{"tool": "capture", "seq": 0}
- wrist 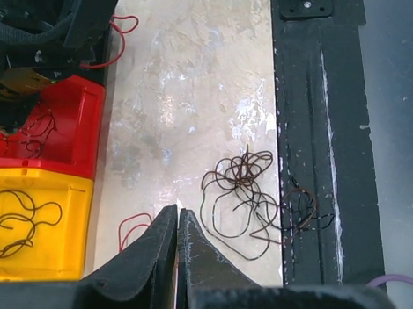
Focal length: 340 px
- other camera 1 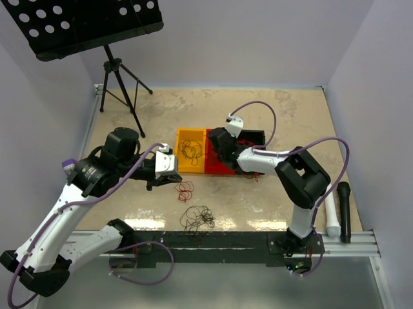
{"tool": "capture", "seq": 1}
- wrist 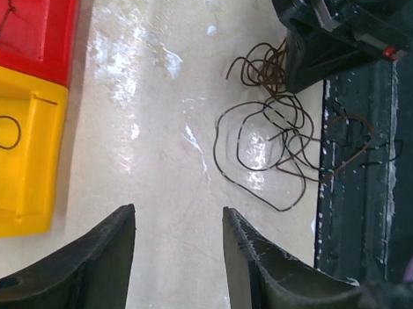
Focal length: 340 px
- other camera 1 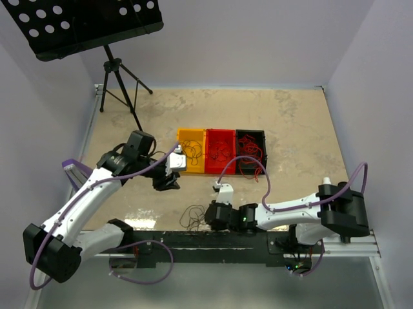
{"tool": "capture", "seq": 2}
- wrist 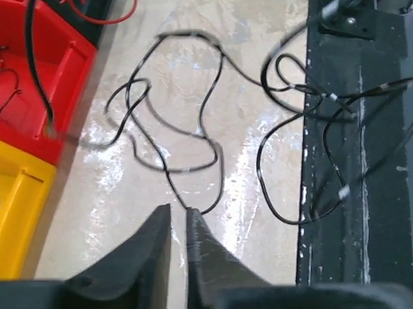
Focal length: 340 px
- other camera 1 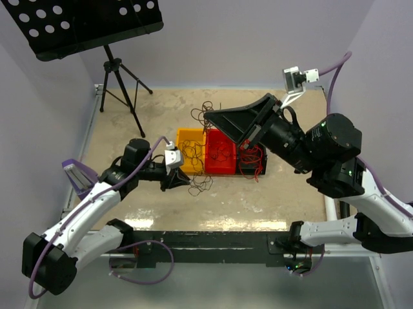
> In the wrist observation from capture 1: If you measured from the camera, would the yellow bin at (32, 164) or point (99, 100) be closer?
the yellow bin at (32, 164)
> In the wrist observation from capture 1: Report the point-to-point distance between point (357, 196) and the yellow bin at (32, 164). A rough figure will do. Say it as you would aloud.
twenty-eight centimetres
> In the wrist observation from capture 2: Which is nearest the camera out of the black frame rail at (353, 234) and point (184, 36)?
the black frame rail at (353, 234)
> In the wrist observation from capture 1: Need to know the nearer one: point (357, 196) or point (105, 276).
point (105, 276)
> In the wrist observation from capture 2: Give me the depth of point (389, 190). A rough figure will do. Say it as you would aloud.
thirty-five centimetres
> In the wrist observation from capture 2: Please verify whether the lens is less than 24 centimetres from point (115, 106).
no
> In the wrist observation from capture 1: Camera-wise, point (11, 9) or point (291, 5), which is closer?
point (291, 5)
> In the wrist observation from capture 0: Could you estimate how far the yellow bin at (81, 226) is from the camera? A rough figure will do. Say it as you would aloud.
thirty-nine centimetres
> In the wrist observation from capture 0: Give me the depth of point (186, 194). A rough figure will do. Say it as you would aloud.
forty-two centimetres
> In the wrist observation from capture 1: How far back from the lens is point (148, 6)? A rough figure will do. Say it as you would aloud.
thirty-one centimetres
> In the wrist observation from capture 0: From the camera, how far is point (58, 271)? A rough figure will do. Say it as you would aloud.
thirty-six centimetres
